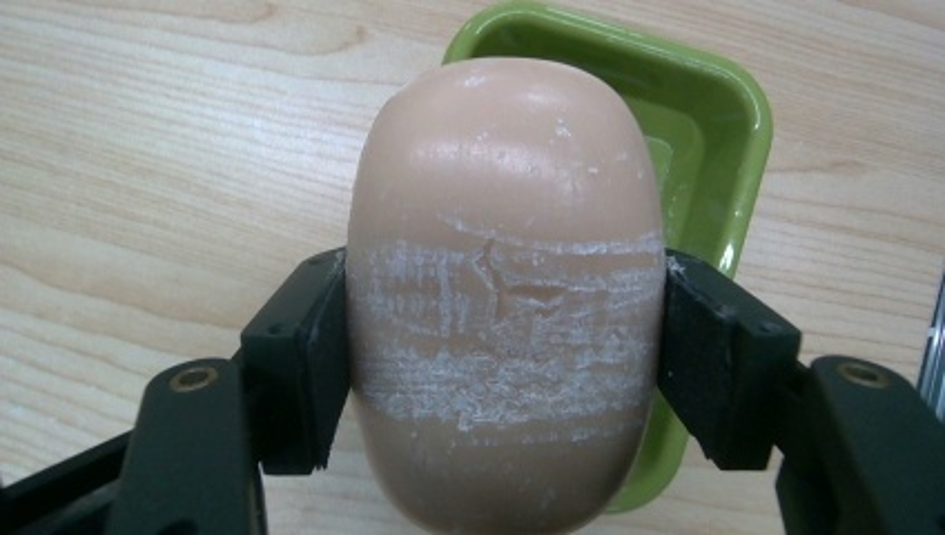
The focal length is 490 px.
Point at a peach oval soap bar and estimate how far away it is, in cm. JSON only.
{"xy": [502, 277], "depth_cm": 6.5}
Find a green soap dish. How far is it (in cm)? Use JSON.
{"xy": [714, 123], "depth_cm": 14.1}
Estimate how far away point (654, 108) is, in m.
0.148
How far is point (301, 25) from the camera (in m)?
0.170
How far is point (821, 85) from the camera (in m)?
0.170
